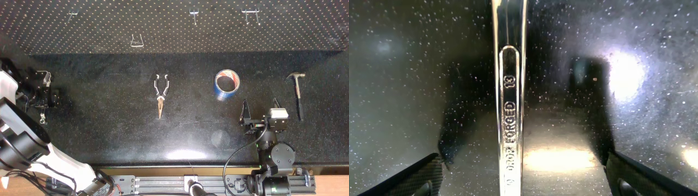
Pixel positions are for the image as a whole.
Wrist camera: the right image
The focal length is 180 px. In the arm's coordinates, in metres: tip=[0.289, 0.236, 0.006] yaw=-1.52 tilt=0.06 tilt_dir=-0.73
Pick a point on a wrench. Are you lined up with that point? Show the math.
Wrench: pixel (511, 109)
Spot straight below the gripper: (520, 162)
Offset right in the picture ~ -0.004 m
Offset up in the picture ~ 0.033 m
Picture right, in the arm's axes = (cos(yaw), sin(yaw)) = (cos(-1.52), sin(-1.52)) = (0.051, -0.999)
Picture up, in the arm's axes = (-sin(yaw), cos(yaw)) = (0.999, 0.051)
Move = offset right * picture right + offset up * picture up = -0.004 * (0.051, -0.999) + 0.033 * (0.999, 0.051) = (0.033, 0.006) m
Goal = tip + move = (0.289, 0.236) + (0.033, 0.006) = (0.322, 0.242) m
Length of the move = sqrt(0.033**2 + 0.006**2) = 0.034 m
Lined up (within 0.02 m)? 0.034 >= 0.02, so no
